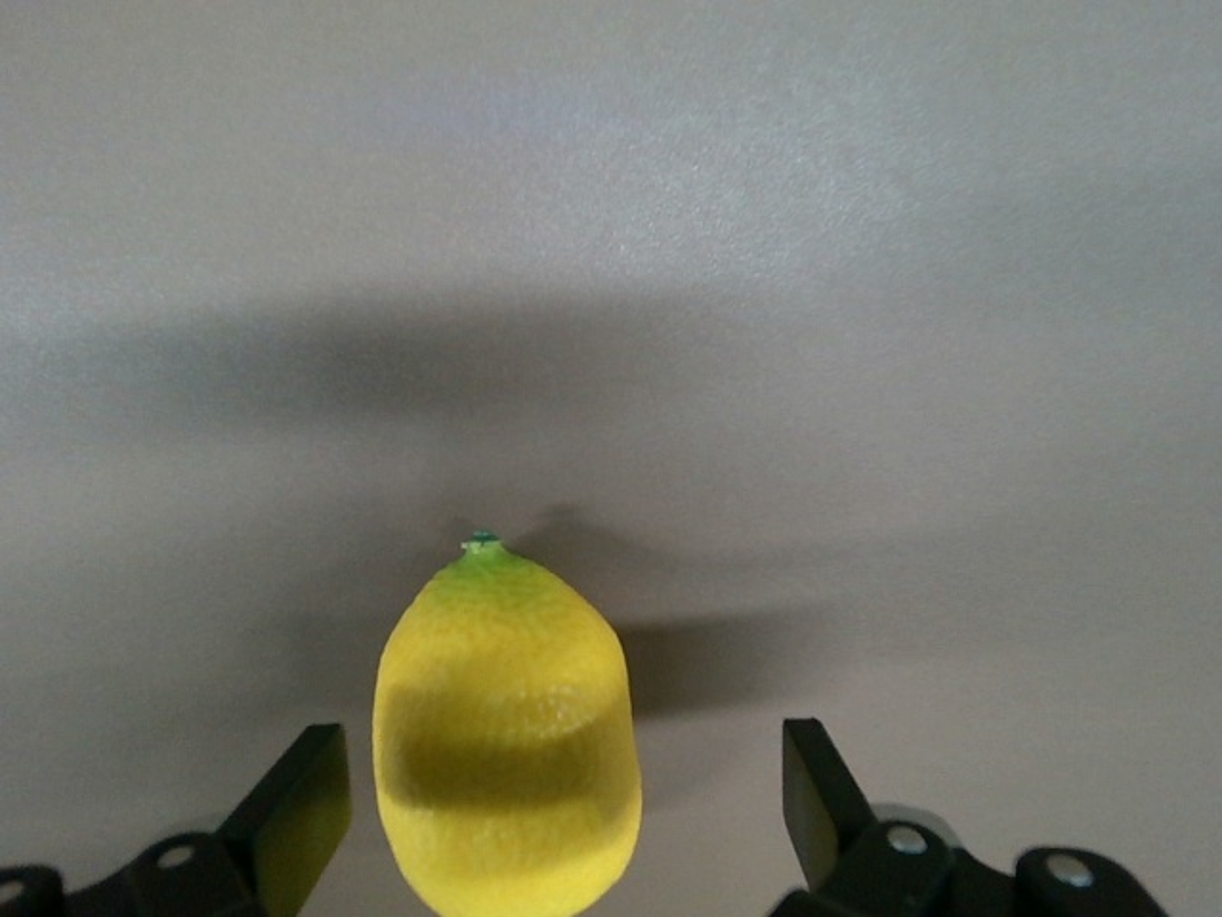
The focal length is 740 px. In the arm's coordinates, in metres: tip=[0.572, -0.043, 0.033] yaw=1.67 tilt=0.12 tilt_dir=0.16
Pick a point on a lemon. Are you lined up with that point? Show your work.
Lemon: pixel (506, 772)
Going straight down, the gripper lands at: (566, 730)
Offset right in the image ≈ -0.012 m
Offset up in the image ≈ 0.002 m
Image right, in the arm's axes = (cos(yaw), sin(yaw)) = (cos(1.67), sin(1.67)) = (-0.099, 0.995)
Image up, in the arm's axes = (-sin(yaw), cos(yaw)) = (-0.995, -0.099)
Move = offset right · image right + offset up · image up = -0.012 · (-0.099, 0.995) + 0.002 · (-0.995, -0.099) = (-0.001, -0.012) m
New position = tip + move = (0.572, -0.043) + (-0.001, -0.012) = (0.571, -0.055) m
Distance to move = √((-0.001)² + (-0.012)²) = 0.012 m
Lined up (within 0.02 m)? 0.012 < 0.02, so yes
